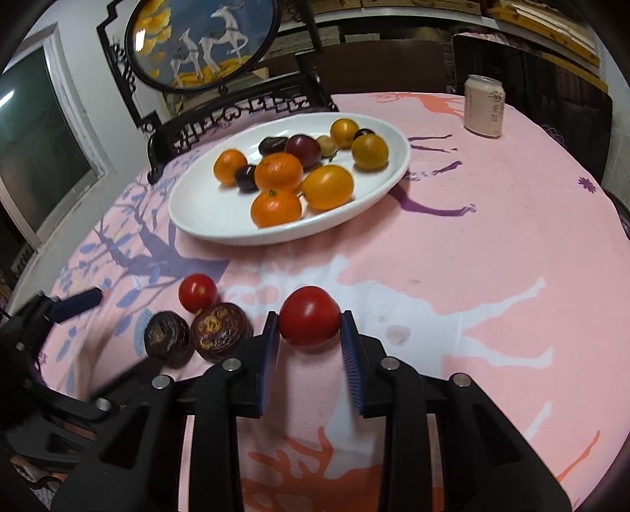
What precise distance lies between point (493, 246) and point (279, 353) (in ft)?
0.543

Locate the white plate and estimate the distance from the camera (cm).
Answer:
(378, 189), 15.5 cm

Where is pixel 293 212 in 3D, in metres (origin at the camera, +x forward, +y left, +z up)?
(0.169, 0.013, 0.031)

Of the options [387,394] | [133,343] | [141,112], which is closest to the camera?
[387,394]

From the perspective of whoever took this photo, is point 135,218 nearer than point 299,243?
No

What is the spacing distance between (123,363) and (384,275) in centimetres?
22.0

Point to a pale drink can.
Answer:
(483,105)

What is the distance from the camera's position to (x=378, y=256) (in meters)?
0.163

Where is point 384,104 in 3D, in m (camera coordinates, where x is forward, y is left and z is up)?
(0.391, -0.141, 0.300)

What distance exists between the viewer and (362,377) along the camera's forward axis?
2.98 inches

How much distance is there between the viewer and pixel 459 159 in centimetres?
22.0

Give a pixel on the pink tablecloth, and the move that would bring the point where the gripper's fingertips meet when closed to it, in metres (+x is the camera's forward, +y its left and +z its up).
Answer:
[492,244], offset (0.014, -0.133, 0.046)

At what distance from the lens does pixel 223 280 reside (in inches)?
7.07

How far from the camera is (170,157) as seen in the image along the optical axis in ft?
1.434

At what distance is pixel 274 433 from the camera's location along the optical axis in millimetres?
101

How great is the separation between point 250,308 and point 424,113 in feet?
1.345

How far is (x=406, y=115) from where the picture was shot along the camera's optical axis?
332 millimetres

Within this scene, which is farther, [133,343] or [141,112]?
[141,112]

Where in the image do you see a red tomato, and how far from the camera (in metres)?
[310, 317], 0.112 metres

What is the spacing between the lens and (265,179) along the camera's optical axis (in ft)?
0.674

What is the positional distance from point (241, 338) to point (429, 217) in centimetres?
16.2
